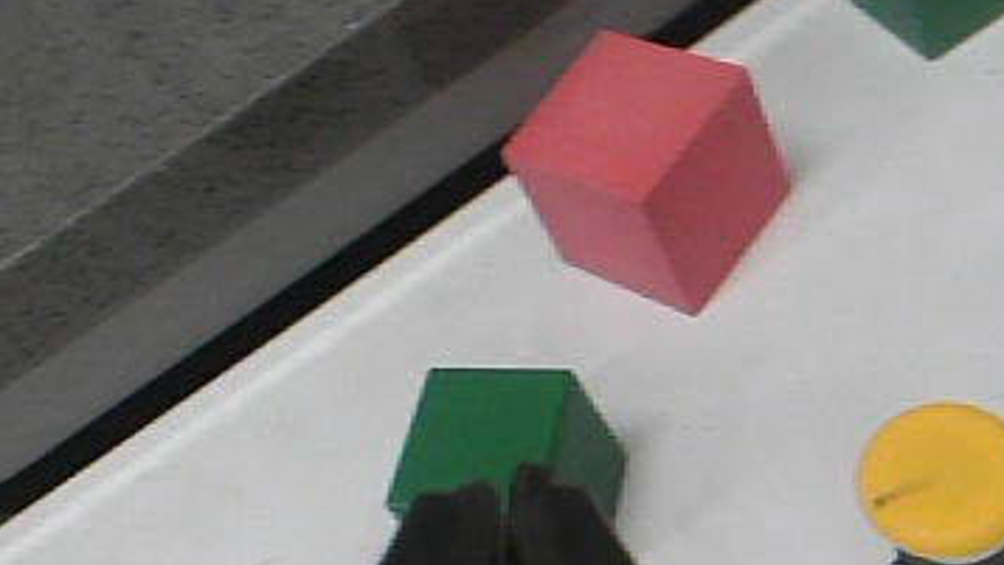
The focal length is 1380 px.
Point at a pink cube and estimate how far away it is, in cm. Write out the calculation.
Location: (648, 164)
Edge pixels: (551, 88), (753, 236)
Size in the image = sqrt((753 - 551)^2 + (236 - 88)^2) = 250 px
Actual size: about 8.3 cm
Depth = focal length * actual size / size in the image = 1380 * 8.3 / 250 = 45.8 cm
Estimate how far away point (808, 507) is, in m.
0.40
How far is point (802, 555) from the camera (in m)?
0.39
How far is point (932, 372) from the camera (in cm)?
40.8
